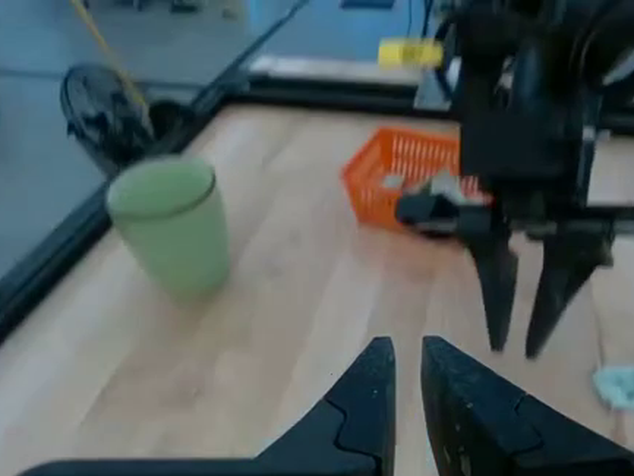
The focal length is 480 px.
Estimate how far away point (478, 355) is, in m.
0.374
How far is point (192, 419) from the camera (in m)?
0.343
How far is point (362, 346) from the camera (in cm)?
38.4
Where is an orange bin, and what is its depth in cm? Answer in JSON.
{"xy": [406, 153], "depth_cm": 53.1}
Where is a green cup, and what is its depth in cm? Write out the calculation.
Position in the image: (169, 188)
Edge pixels: (152, 158), (189, 297)
Apparent span = √((189 − 152)² + (297 − 158)²) = 144 px
Physical span ≈ 12.3 cm
Distance = focal length × physical span / apparent span = 480 × 12.3 / 144 = 41.0 cm
